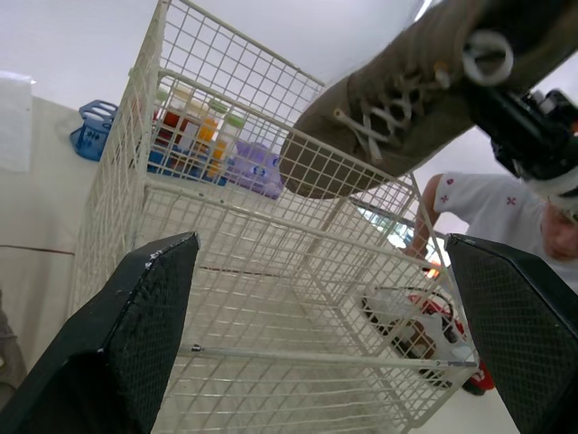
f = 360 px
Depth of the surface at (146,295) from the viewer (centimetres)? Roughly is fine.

I'd estimate 7 centimetres.

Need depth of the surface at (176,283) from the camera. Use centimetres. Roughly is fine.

Roughly 8 centimetres from the viewpoint.

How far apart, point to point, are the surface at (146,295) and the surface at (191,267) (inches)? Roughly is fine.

Approximately 1 inch.

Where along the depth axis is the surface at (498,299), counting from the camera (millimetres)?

That's 76 millimetres.

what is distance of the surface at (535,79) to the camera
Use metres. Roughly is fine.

0.23 metres, roughly.

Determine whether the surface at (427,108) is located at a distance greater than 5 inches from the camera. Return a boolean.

true

